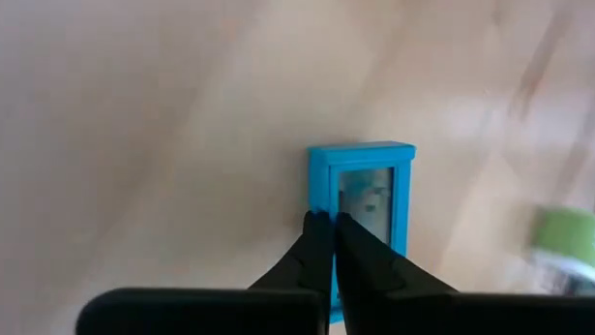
foreground pick, point x=355, y=86 vs point x=572, y=160: point x=355, y=86
camera range to point x=99, y=161: 3.1 inches
point x=400, y=155 depth estimate: 4.4 inches
measured depth of point x=6, y=267: 2.9 inches
point x=378, y=199 z-depth: 4.5 inches
point x=496, y=295 distance from viewpoint: 1.4 inches
spatial distance point x=6, y=267 to point x=496, y=295: 3.9 inches
